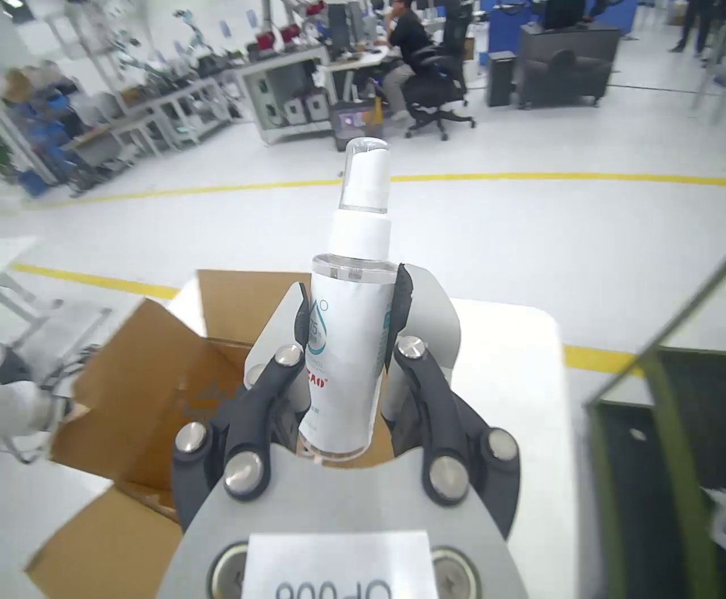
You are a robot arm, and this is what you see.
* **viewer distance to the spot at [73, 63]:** 410.5 cm.
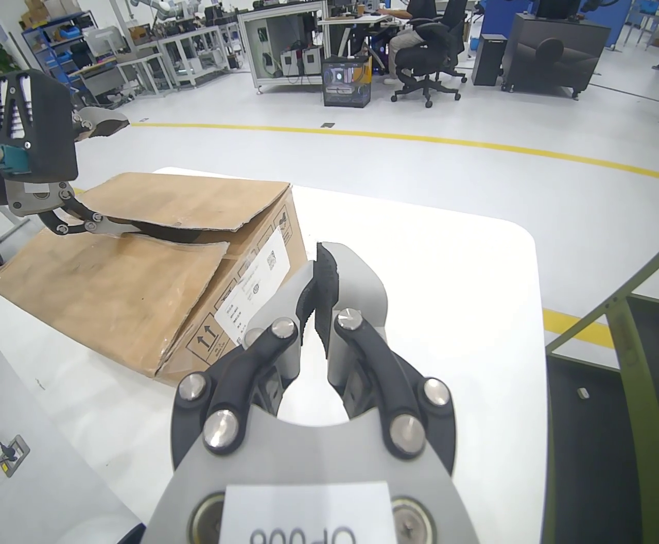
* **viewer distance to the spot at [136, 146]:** 262.4 cm.
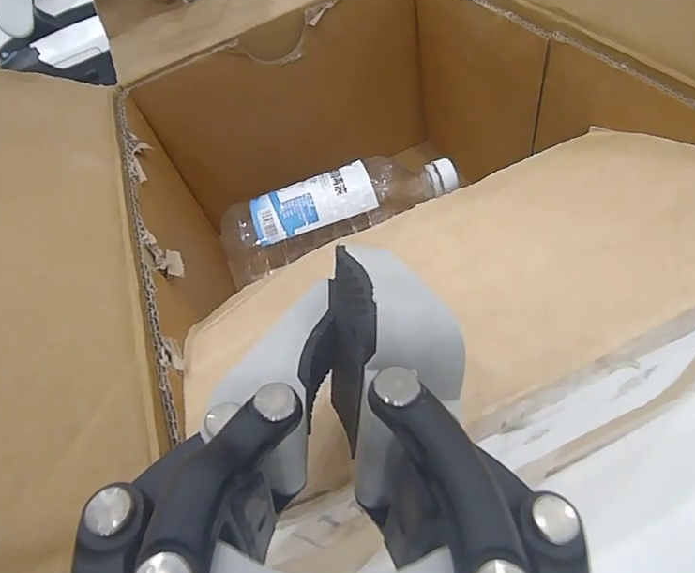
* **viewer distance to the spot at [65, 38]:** 179.5 cm.
